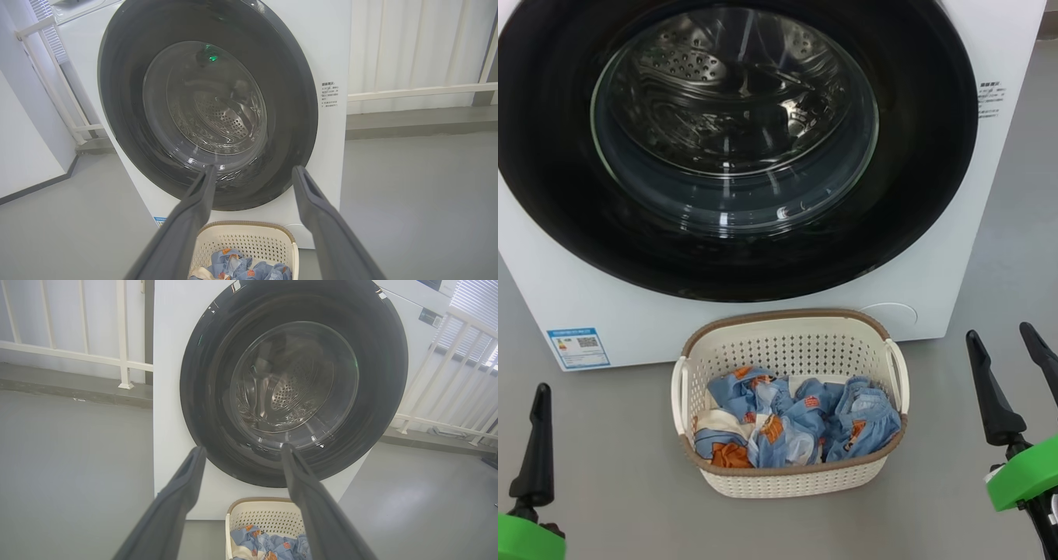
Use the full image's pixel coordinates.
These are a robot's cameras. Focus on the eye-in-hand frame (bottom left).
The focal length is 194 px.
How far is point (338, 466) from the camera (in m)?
0.49
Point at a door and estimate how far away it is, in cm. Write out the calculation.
Position in the image: (202, 396)
Edges: (180, 383), (405, 383)
Size in pixels = 405 − 180 = 225 px
Real size ≈ 45.7 cm
Depth = focal length × real size ÷ size in pixels = 194 × 45.7 ÷ 225 = 39.4 cm
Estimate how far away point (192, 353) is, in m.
0.33
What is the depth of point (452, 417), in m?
1.50
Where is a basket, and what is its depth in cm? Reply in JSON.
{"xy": [269, 515], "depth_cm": 58.5}
